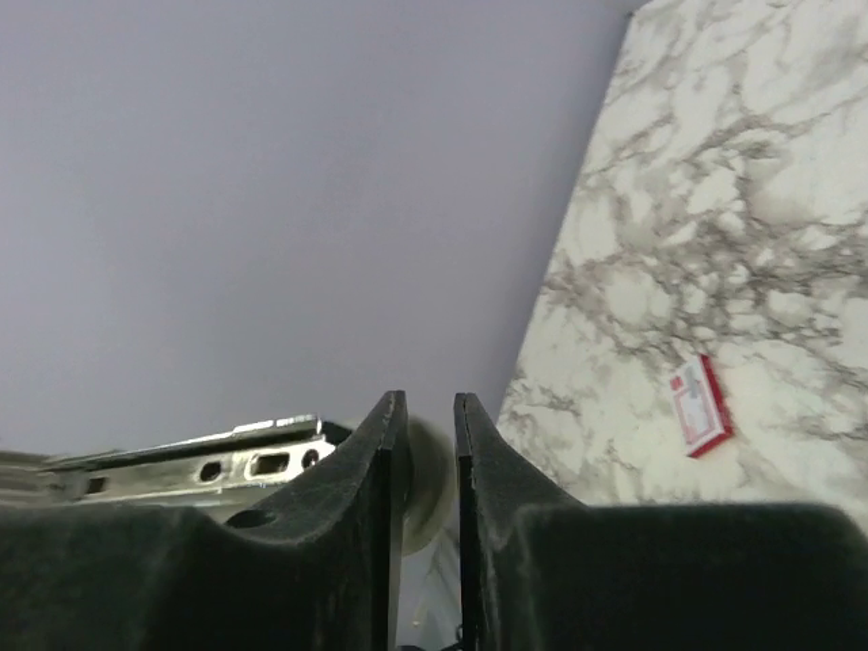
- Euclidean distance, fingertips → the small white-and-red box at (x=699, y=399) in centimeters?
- 33.8 centimeters
